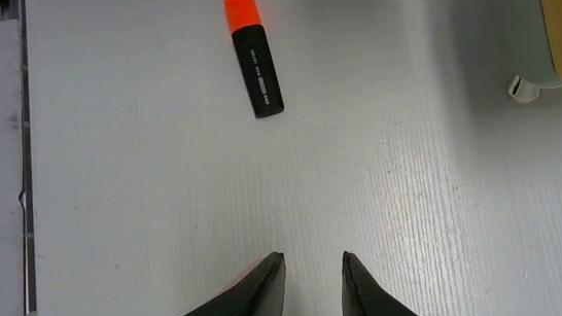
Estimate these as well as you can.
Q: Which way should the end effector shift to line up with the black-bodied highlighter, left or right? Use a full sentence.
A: To line up with the black-bodied highlighter, the gripper must shift left.
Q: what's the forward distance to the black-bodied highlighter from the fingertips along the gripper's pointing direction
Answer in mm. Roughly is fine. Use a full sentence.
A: Counting only the direction the gripper points, the black-bodied highlighter is ahead of the jaw tips by 244mm.
